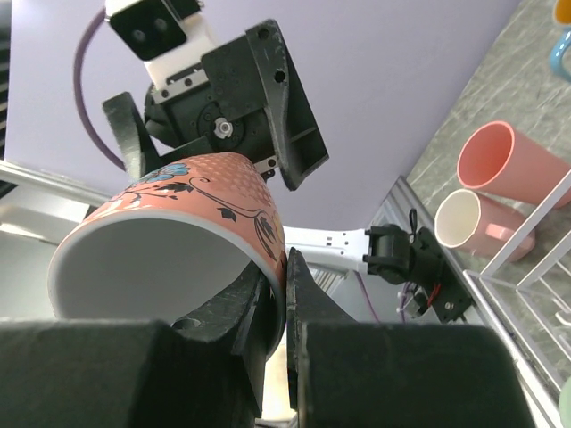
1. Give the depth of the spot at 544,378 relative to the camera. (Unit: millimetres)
About 409 mm.
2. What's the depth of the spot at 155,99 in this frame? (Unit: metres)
Its depth is about 0.264 m.
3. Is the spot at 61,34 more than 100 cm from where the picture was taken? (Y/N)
N
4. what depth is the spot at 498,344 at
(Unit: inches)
I'd estimate 1.3 in.
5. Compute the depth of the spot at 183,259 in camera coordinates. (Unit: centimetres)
Roughly 16.2 cm from the viewpoint.
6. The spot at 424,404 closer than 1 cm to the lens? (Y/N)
N
